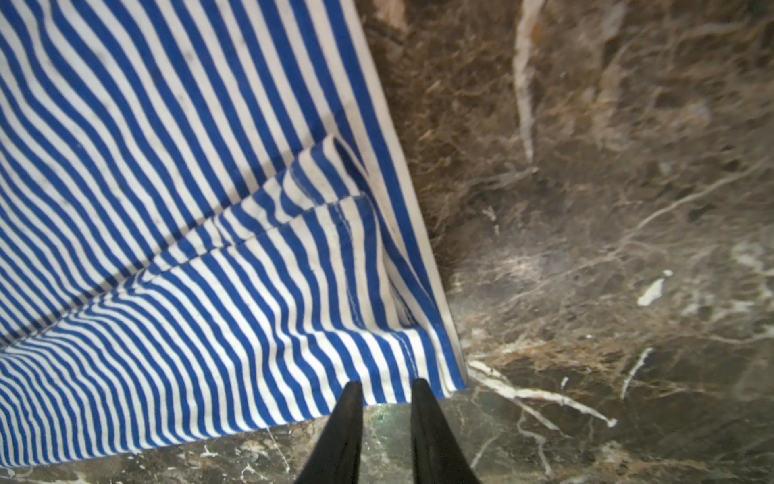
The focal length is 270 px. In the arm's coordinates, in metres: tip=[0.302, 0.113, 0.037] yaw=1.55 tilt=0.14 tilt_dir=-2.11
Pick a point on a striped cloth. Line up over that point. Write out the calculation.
Striped cloth: at (219, 273)
Spot straight below the gripper: (394, 344)
Error right in the image ≈ -0.076 m
Error up in the image ≈ 0.026 m
Image right, in the arm's axes = (cos(yaw), sin(yaw)) = (cos(1.55), sin(1.55)) = (0.021, 1.000)
Image up, in the arm's axes = (-sin(yaw), cos(yaw)) = (-1.000, 0.021)
Move = error right × image right + error up × image up = -0.076 × (0.021, 1.000) + 0.026 × (-1.000, 0.021) = (-0.028, -0.075) m
Target = tip + move = (0.302, 0.113) + (-0.028, -0.075) = (0.274, 0.038) m
Distance to move = √((-0.028)² + (-0.075)²) = 0.080 m
Already lined up (within 0.02 m)? 0.080 ≥ 0.02, so no
